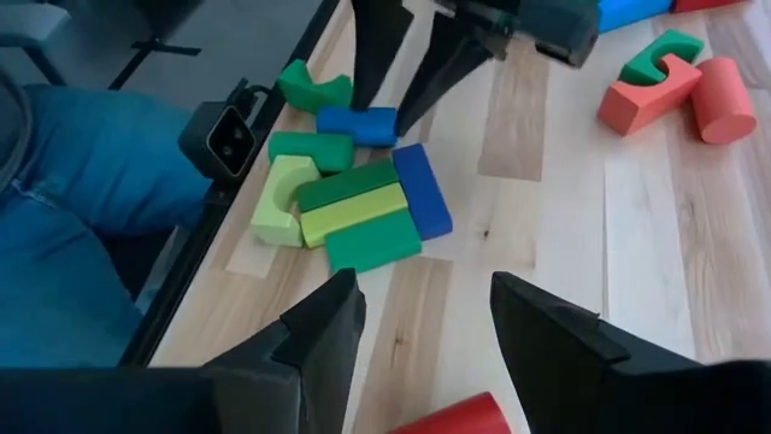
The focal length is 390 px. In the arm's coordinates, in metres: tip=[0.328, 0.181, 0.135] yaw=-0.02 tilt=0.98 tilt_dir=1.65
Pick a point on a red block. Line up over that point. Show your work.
Red block: at (458, 415)
Spot straight below the gripper: (447, 390)
Offset right in the picture ≈ 0.005 m
Offset up in the picture ≈ -0.017 m
Picture right, in the arm's axes = (cos(yaw), sin(yaw)) = (cos(-0.02), sin(-0.02)) = (1.000, -0.020)
Picture up, in the arm's axes = (-sin(yaw), cos(yaw)) = (0.020, 1.000)
Move = offset right · picture right + offset up · picture up = 0.005 · (1.000, -0.020) + (-0.017) · (0.020, 1.000) = (0.005, -0.017) m
Target = tip + move = (0.328, 0.181) + (0.005, -0.017) = (0.333, 0.164) m
Length of the move = √(0.005² + (-0.017)²) = 0.018 m
Lined up before moving (within 0.02 m)? 0.018 < 0.02, so yes
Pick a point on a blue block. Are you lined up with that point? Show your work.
Blue block: at (357, 124)
Spot straight below the gripper: (447, 390)
Offset right in the picture ≈ -0.054 m
Offset up in the picture ≈ 0.188 m
Picture right, in the arm's axes = (cos(yaw), sin(yaw)) = (cos(-0.02), sin(-0.02)) = (1.000, -0.020)
Picture up, in the arm's axes = (-sin(yaw), cos(yaw)) = (0.020, 1.000)
Move = offset right · picture right + offset up · picture up = -0.054 · (1.000, -0.020) + 0.188 · (0.020, 1.000) = (-0.050, 0.189) m
Target = tip + move = (0.328, 0.181) + (-0.050, 0.189) = (0.278, 0.370) m
Length of the move = √((-0.050)² + 0.189²) = 0.196 m
Lined up (within 0.02 m)? 0.196 ≥ 0.02, so no
